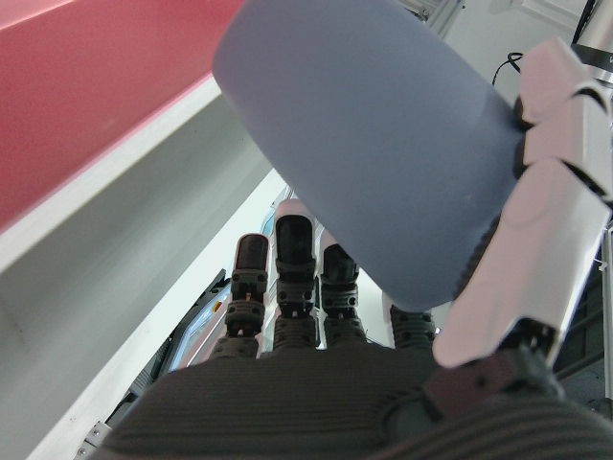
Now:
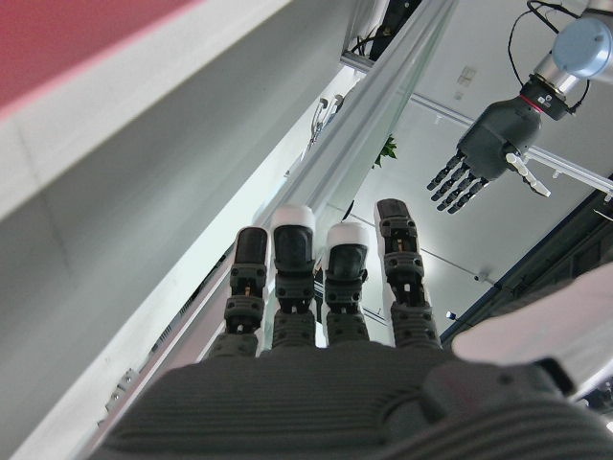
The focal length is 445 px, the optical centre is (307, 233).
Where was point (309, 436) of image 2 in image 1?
on the gripper
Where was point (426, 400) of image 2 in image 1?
on the gripper
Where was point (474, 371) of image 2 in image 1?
on the gripper
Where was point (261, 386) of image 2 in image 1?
on the gripper
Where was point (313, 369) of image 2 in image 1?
on the gripper
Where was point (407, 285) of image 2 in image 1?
moved
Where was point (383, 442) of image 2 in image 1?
on the gripper
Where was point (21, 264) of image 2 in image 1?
out of view
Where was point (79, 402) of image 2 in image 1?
out of view
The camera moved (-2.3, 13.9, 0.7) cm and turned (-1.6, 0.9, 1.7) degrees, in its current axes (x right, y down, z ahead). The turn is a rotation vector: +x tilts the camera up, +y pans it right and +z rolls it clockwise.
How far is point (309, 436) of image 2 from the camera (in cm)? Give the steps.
In image 1: it moves with the camera, so can't triangulate
Depth by eye ~ 8.1 cm
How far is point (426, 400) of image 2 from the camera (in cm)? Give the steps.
In image 1: it moves with the camera, so can't triangulate
Depth by eye ~ 8.0 cm
